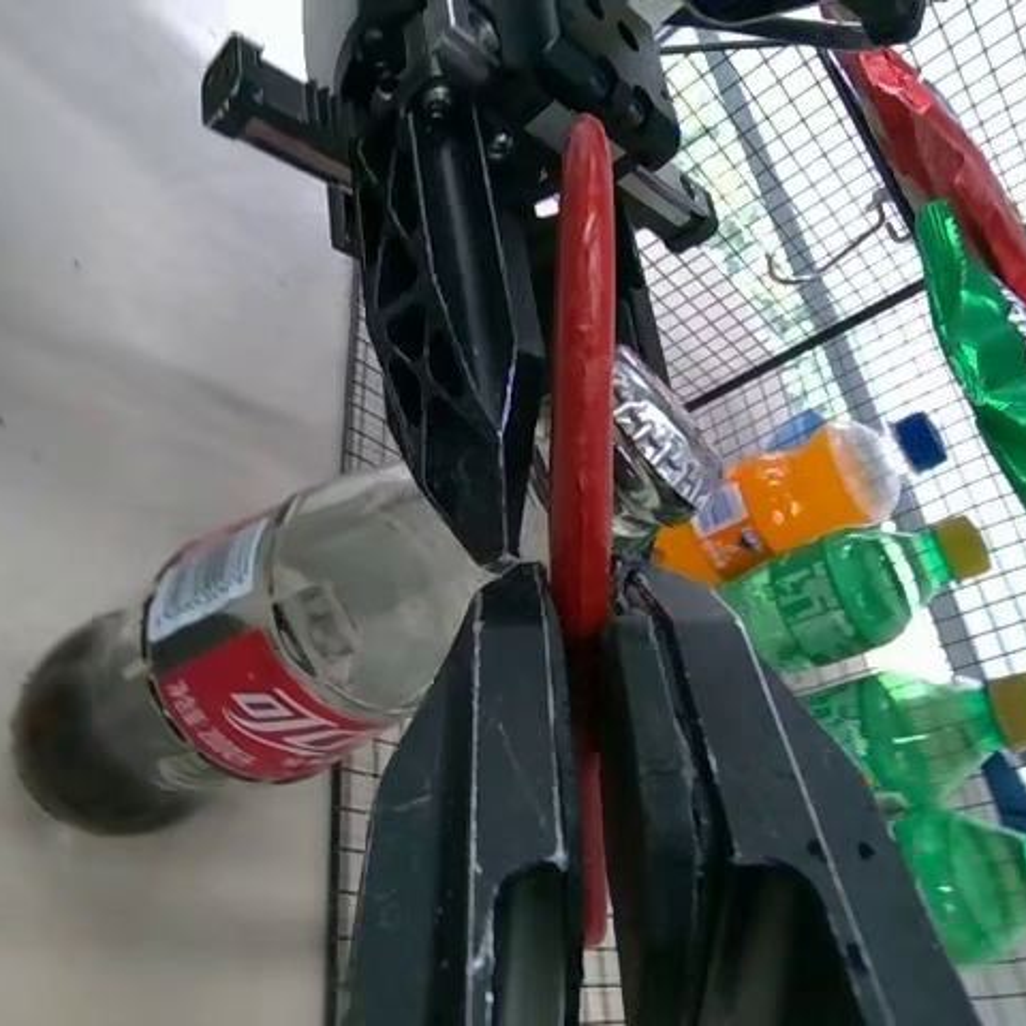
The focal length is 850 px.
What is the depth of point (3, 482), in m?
0.230
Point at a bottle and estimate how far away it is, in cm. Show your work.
Pixel: (832, 599)
Endpoints: (836, 533), (883, 645)
Size in the image = √((883 − 836)² + (645 − 533)²) = 121 px
True size ≈ 5.5 cm
Depth = focal length × true size ÷ size in the image = 850 × 5.5 ÷ 121 = 38.6 cm
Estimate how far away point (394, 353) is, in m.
0.133
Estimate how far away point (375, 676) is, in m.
0.156
